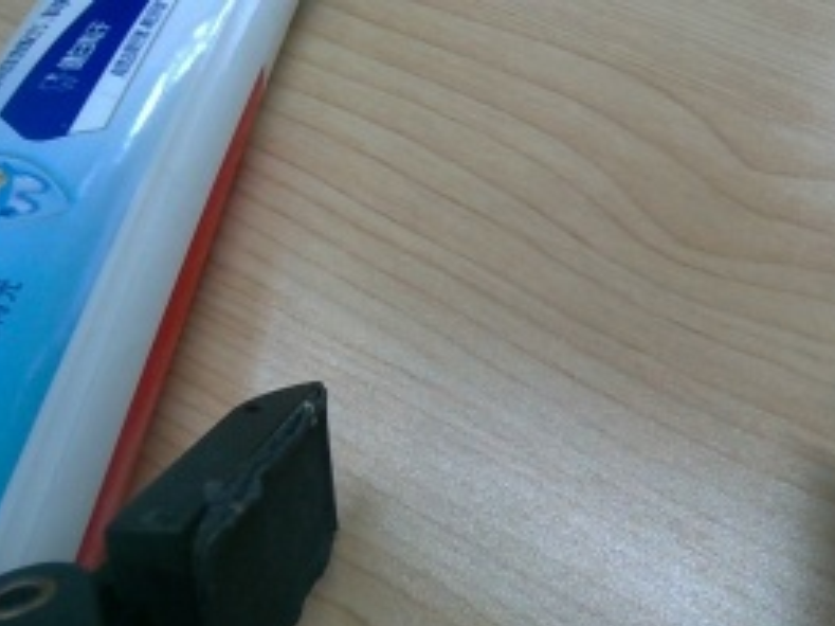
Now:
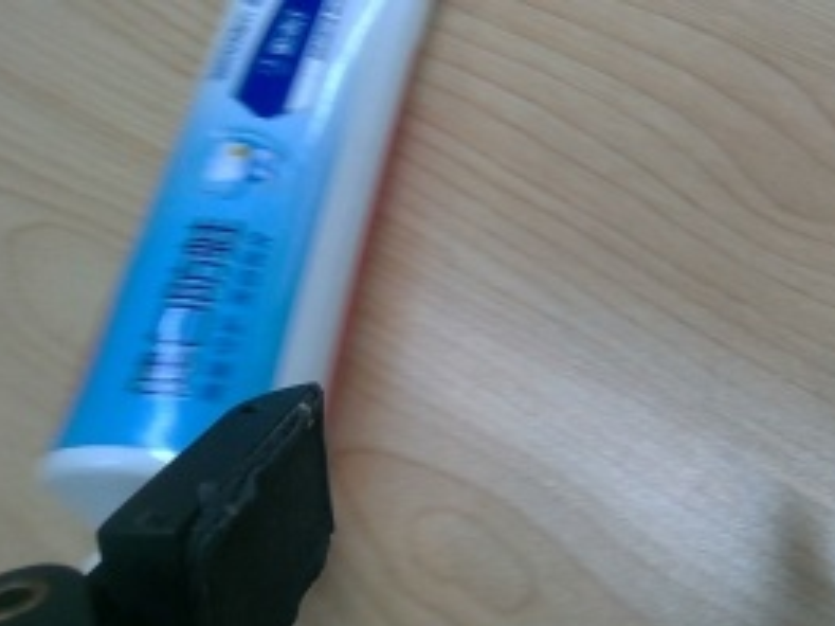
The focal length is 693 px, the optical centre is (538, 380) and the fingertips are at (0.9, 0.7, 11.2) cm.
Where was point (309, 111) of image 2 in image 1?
[101, 134]
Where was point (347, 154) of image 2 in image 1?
[157, 183]
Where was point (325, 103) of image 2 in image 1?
[133, 126]
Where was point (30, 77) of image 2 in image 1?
out of view
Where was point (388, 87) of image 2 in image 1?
[218, 112]
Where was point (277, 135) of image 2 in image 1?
[49, 160]
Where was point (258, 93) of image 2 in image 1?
[34, 112]
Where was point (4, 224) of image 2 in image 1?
out of view
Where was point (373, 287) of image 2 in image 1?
[197, 346]
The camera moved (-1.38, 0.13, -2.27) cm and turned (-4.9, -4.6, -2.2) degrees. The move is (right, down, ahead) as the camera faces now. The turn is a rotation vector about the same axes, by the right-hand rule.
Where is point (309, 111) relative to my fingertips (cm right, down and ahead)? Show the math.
In image 1: (101, 134)
Lens distortion: small
With the camera's turn undone = (101, 134) rotated by (4.9, 4.6, 2.2) degrees = (172, 63)
Parallax in x = 172 - 309 = -137 px
Pixels from centre = 172 - 538 = -366 px
Depth = (focal length · move right - pixels from centre · move ahead) / parallax = (693 · (-1.38) - (-366) · (-2.27)) / (-137) = (-956.34 - 830.82) / (-137) = -1787.16 / (-137) = 13.0 cm
Right of the camera = (x - centre x) · depth / focal length = (309 - 538) · 13.0 / 693 = -4.3 cm
Down from the camera = (y - centre y) · depth / focal length = (111 - 380) · 13.0 / 693 = -5.0 cm
Offset = (right, down, depth) - fingertips = (-4.3, -5.0, 13.0) - (0.9, 0.7, 11.2) = (-5.2, -5.7, 1.8) cm
Would closing now pinch that exact spot? no
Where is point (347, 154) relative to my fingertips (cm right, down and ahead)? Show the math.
In image 1: (157, 183)
Lens distortion: small
With the camera's turn undone = (157, 183) rotated by (4.9, 4.6, 2.2) degrees = (226, 113)
Parallax in x = 226 - 347 = -121 px
Pixels from centre = 226 - 538 = -312 px
Depth = (focal length · move right - pixels from centre · move ahead) / parallax = (693 · (-1.38) - (-312) · (-2.27)) / (-121) = (-956.34 - 708.24) / (-121) = -1664.58 / (-121) = 13.8 cm
Right of the camera = (x - centre x) · depth / focal length = (347 - 538) · 13.8 / 693 = -3.8 cm
Down from the camera = (y - centre y) · depth / focal length = (154 - 380) · 13.8 / 693 = -4.5 cm
Offset = (right, down, depth) - fingertips = (-3.8, -4.5, 13.8) - (0.9, 0.7, 11.2) = (-4.7, -5.2, 2.6) cm
Would closing now pinch that exact spot? no
